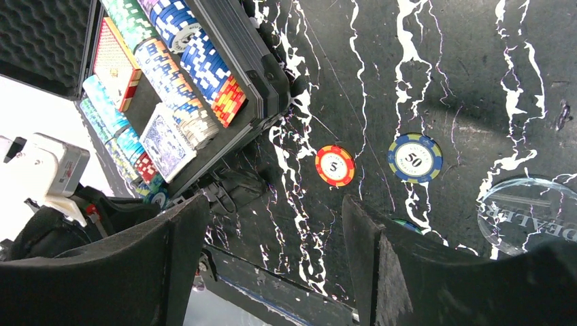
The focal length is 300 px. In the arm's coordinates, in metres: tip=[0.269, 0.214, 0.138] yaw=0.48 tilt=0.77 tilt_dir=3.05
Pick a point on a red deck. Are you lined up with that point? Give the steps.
Red deck: at (115, 61)
Spot straight below the gripper: (375, 131)
Offset right in the image ≈ -0.279 m
Offset up in the image ≈ 0.037 m
Image right, in the arm's axes = (cos(yaw), sin(yaw)) = (cos(0.48), sin(0.48)) = (0.887, 0.462)
Image up, in the arm's axes = (-sin(yaw), cos(yaw)) = (-0.462, 0.887)
Move = offset right × image right + offset up × image up = -0.279 × (0.887, 0.462) + 0.037 × (-0.462, 0.887) = (-0.265, -0.096) m
Goal = tip + move = (0.269, 0.214) + (-0.265, -0.096) = (0.004, 0.118) m
Distance to move = √((-0.265)² + (-0.096)²) = 0.282 m
Lined up (within 0.02 m)? 0.282 ≥ 0.02, so no
